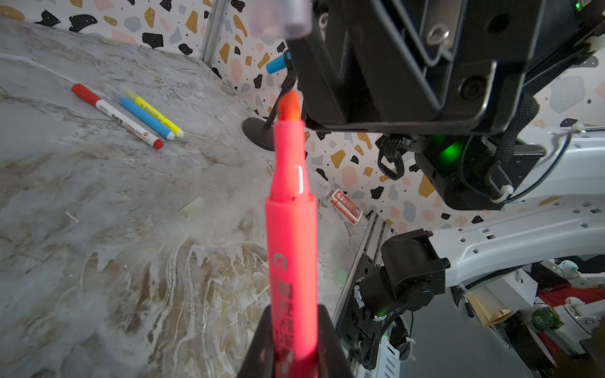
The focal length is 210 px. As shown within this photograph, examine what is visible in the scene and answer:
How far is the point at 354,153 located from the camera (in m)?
0.628

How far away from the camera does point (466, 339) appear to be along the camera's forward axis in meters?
0.489

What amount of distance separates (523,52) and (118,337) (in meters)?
0.315

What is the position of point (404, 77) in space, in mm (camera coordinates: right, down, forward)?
(34, -36, 69)

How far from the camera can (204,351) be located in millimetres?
218

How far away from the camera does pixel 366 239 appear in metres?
0.524

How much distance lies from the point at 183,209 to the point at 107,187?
0.293ft

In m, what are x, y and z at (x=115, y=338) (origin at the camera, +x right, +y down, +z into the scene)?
(-0.164, 0.119, 0.189)

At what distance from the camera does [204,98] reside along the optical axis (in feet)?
1.753

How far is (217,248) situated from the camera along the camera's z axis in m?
0.297

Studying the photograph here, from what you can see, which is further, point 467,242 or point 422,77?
point 467,242

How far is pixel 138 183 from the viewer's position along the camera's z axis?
0.294 m

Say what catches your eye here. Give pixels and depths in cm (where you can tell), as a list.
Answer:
- pale loose cap (191, 207): 31.3 cm
- neon pink marker pen (292, 249)

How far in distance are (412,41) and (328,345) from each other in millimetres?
92

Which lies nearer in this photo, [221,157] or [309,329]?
[309,329]

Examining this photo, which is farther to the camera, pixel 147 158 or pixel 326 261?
pixel 326 261

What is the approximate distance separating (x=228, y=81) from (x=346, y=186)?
0.523m

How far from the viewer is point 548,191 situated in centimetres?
21.3
